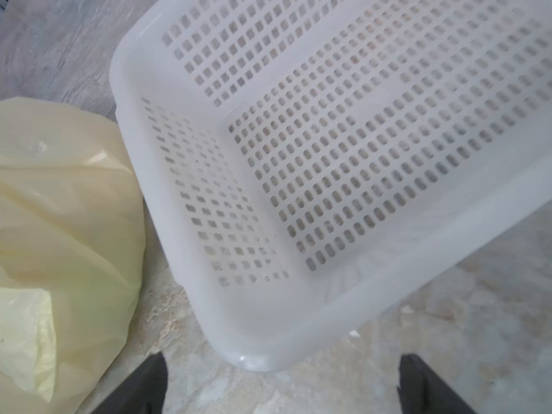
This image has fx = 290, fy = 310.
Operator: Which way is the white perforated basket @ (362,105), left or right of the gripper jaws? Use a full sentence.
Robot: The white perforated basket @ (362,105) is positioned to the gripper's right.
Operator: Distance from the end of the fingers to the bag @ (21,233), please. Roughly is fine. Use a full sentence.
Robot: The distance from the fingertips to the bag @ (21,233) is 8 inches.
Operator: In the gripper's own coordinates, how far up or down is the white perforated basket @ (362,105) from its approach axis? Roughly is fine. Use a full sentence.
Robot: The up/down offset of the white perforated basket @ (362,105) from the tool axis, in the end effector's frame, is 2 inches up.
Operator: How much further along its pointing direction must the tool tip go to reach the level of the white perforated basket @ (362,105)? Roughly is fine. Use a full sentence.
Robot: Along the tool axis, the white perforated basket @ (362,105) sits beyond the tool tip by 9 inches.
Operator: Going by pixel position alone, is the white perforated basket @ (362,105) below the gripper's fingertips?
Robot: No.
